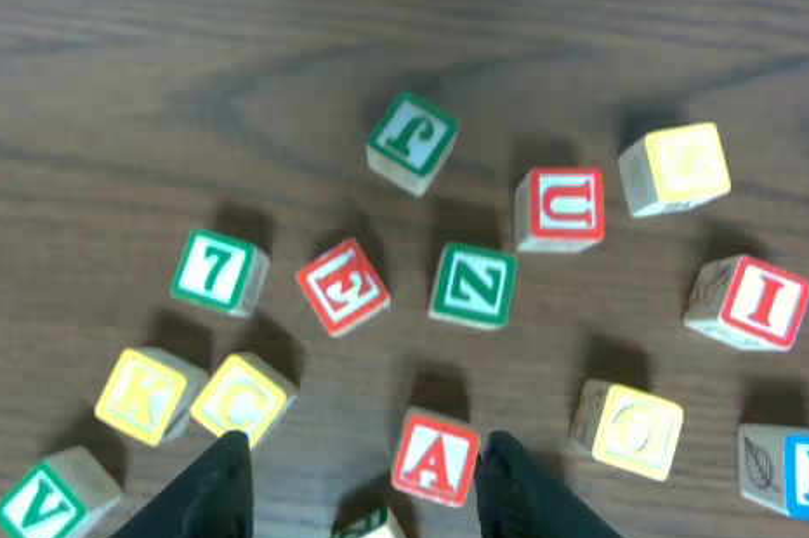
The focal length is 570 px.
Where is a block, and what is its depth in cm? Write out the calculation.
Position in the image: (674, 170)
Edges: (663, 131), (683, 210)
Span in pixels = √((683 − 663)² + (210 − 131)²) = 81 px
Physical span ≈ 3.4 cm
Distance = focal length × physical span / span in pixels = 570 × 3.4 / 81 = 23.9 cm
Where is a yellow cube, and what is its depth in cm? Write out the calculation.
Position in the image: (242, 403)
Edges: (217, 434), (269, 367)
Span in pixels = √((269 − 217)² + (434 − 367)²) = 85 px
Physical span ≈ 3.3 cm
Distance = focal length × physical span / span in pixels = 570 × 3.3 / 85 = 22.1 cm
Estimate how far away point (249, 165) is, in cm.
27.3
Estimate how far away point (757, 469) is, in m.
0.229
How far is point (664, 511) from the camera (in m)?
0.241
